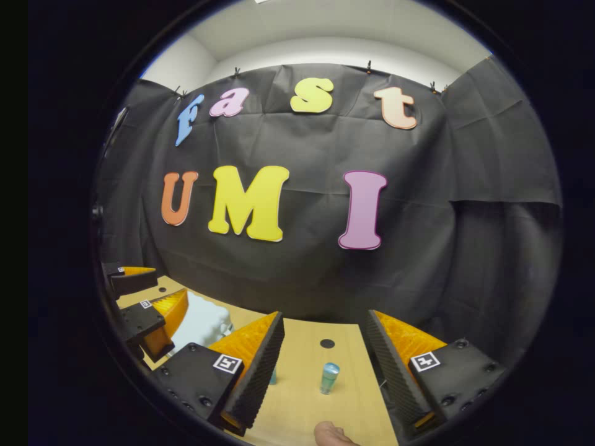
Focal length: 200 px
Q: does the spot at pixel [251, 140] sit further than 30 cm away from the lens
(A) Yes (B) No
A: (A) Yes
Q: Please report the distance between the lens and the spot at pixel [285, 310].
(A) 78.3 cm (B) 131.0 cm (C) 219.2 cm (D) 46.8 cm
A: (A) 78.3 cm
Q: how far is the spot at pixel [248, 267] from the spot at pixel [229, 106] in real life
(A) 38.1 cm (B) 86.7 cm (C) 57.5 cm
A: (B) 86.7 cm
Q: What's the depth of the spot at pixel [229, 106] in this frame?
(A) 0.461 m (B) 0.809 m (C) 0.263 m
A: (B) 0.809 m
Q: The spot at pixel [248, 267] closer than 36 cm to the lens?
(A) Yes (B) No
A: (B) No
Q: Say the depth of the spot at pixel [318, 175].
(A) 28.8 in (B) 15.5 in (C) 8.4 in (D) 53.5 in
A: (A) 28.8 in
